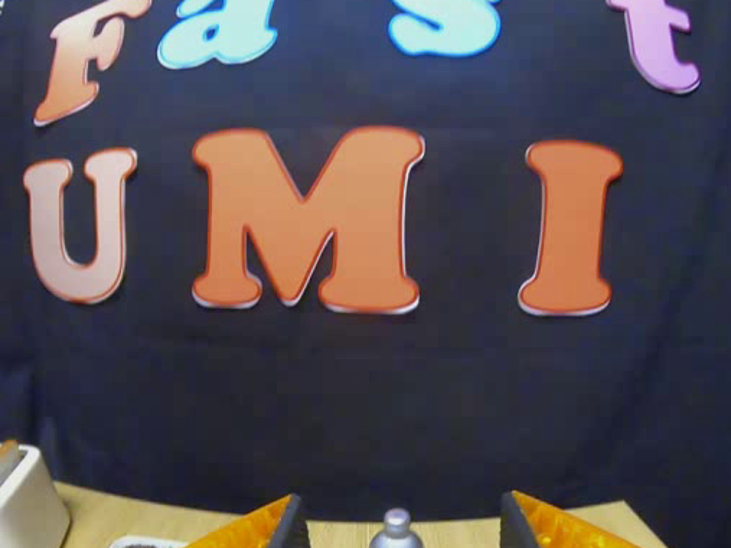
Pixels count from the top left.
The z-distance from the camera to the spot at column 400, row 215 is 68.9 centimetres.
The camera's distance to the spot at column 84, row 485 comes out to 81.9 centimetres.
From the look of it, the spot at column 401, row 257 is 69.8 centimetres from the camera.
